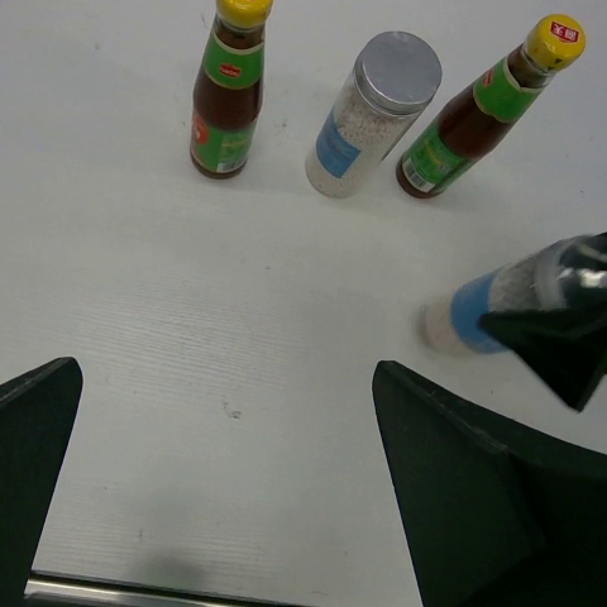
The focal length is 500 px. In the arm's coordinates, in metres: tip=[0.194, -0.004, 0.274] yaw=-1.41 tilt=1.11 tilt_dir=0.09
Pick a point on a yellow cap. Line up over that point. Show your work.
Yellow cap: at (555, 43)
Spot straight below the gripper: (193, 402)
Offset right in the picture ≈ 0.205 m
Offset up in the picture ≈ 0.206 m
Picture right, in the arm's axes = (cos(yaw), sin(yaw)) = (cos(-1.41), sin(-1.41)) = (0.160, -0.987)
Picture up, in the arm's axes = (-sin(yaw), cos(yaw)) = (0.987, 0.160)
Move = offset right × picture right + offset up × picture up = 0.205 × (0.160, -0.987) + 0.206 × (0.987, 0.160) = (0.236, -0.169) m
Goal = tip + move = (0.194, -0.004) + (0.236, -0.169) = (0.430, -0.173) m
Distance to move = √(0.236² + (-0.169)²) = 0.290 m
Lined up before moving (within 0.02 m)? 0.290 ≥ 0.02, so no
